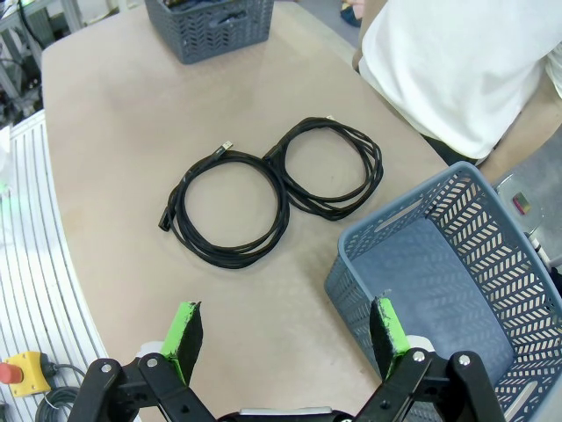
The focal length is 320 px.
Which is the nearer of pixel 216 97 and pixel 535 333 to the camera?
pixel 535 333

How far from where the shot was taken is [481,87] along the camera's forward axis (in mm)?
422

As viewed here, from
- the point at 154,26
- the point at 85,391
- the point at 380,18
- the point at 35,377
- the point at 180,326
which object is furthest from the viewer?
the point at 154,26

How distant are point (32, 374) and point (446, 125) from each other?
2.796 feet

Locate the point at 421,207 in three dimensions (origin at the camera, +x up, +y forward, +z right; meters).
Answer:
(0.013, 0.395, 0.186)

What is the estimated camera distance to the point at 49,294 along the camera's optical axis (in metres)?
0.475

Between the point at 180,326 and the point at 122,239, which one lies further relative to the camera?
the point at 122,239

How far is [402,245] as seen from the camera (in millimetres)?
427

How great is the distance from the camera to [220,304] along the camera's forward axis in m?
0.377

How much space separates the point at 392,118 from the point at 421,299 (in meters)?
0.328

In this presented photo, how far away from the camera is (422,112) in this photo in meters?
0.512

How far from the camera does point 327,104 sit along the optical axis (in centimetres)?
54.0

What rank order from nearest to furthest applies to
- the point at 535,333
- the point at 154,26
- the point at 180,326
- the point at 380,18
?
the point at 180,326 < the point at 535,333 < the point at 380,18 < the point at 154,26

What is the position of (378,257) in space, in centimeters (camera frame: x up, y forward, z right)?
(-5.3, 41.7, 13.2)

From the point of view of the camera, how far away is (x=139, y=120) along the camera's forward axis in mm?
496

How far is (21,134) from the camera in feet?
2.042

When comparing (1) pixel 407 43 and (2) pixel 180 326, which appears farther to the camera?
(1) pixel 407 43

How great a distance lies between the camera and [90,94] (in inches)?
20.53

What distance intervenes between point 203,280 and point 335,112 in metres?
0.357

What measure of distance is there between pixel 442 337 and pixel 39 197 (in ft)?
2.624

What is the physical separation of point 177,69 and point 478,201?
0.569 meters

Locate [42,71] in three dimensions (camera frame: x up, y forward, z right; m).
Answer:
(0.358, 0.557, -0.585)

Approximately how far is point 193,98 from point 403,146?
1.242ft
